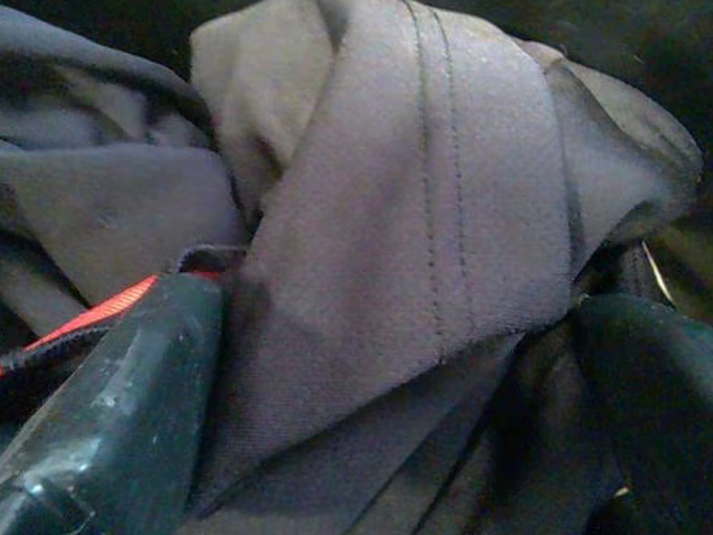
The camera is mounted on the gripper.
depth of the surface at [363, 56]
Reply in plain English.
The distance from the camera to the surface at [363, 56] is 0.086 m.
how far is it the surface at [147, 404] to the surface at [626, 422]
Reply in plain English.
The distance separating the surface at [147, 404] and the surface at [626, 422] is roughly 0.070 m.
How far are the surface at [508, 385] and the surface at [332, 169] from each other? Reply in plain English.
Measured point to point, the surface at [508, 385] and the surface at [332, 169] are 0.053 m apart.
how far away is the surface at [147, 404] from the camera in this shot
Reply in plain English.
From the lens, the surface at [147, 404] is about 0.064 m away.
